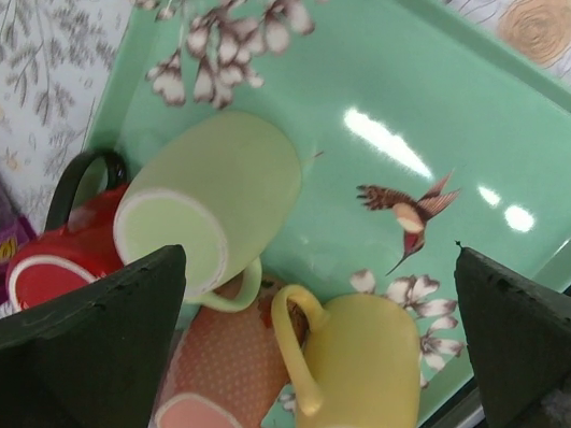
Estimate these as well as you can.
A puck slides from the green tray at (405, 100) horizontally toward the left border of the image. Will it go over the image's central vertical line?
Yes.
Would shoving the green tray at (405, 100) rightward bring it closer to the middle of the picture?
No.
